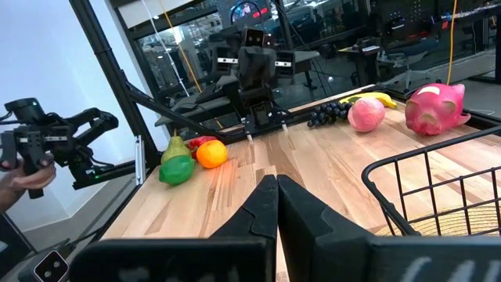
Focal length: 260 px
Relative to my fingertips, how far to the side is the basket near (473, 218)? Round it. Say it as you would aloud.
twenty-three centimetres to the right

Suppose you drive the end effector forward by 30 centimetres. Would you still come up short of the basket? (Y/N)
N

